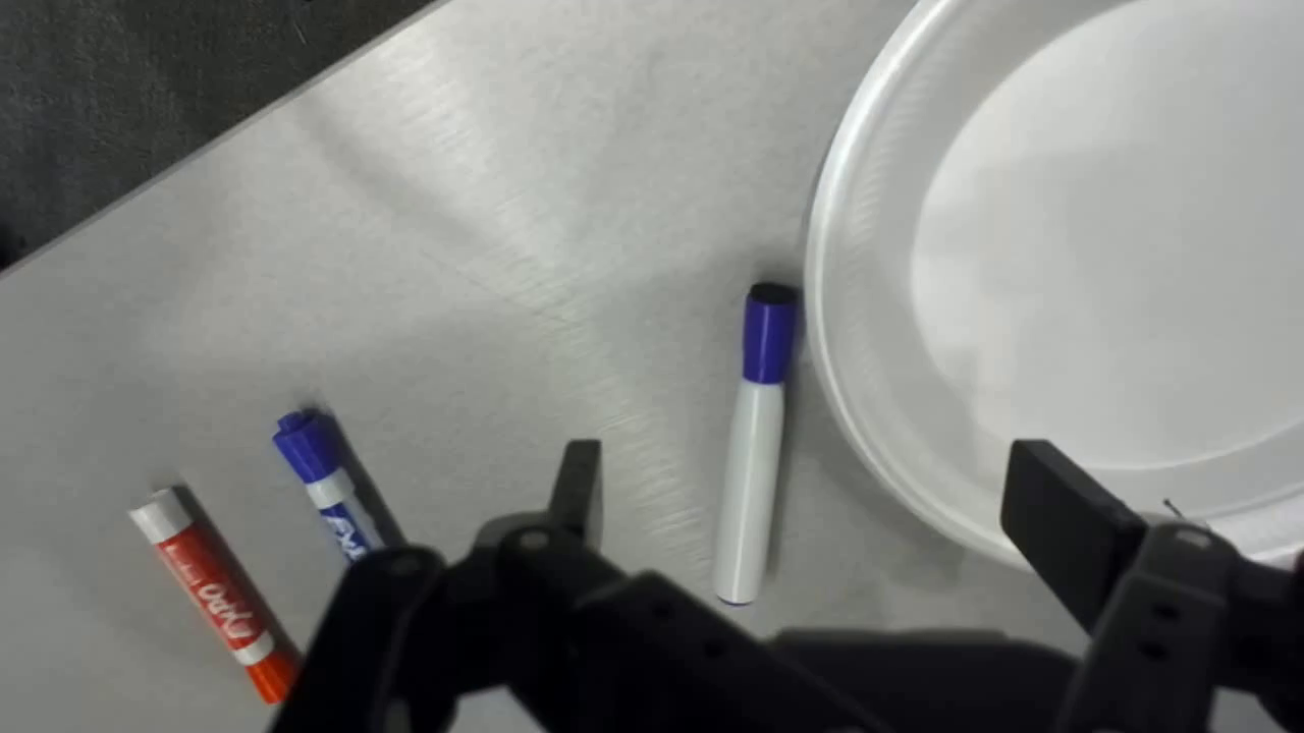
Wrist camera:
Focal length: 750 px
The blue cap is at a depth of twenty-five centimetres.
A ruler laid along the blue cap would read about three centimetres.
